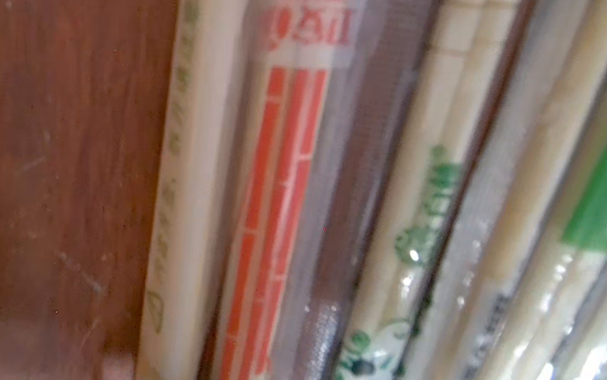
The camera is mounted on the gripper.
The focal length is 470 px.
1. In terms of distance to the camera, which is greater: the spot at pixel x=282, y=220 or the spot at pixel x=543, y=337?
the spot at pixel x=543, y=337
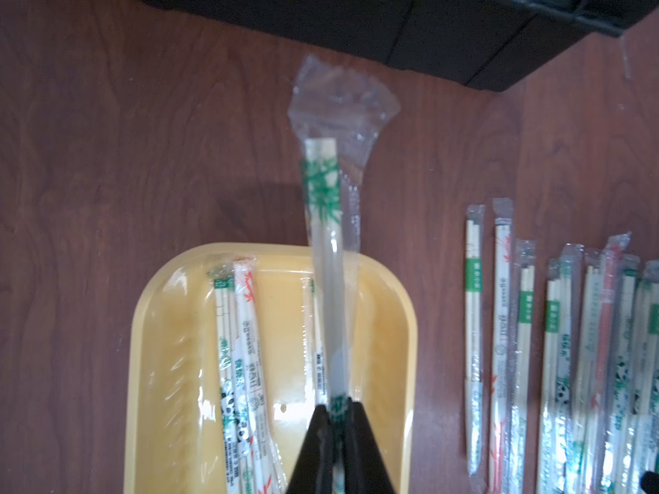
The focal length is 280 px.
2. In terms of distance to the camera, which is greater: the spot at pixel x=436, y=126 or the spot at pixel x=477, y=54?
the spot at pixel x=436, y=126
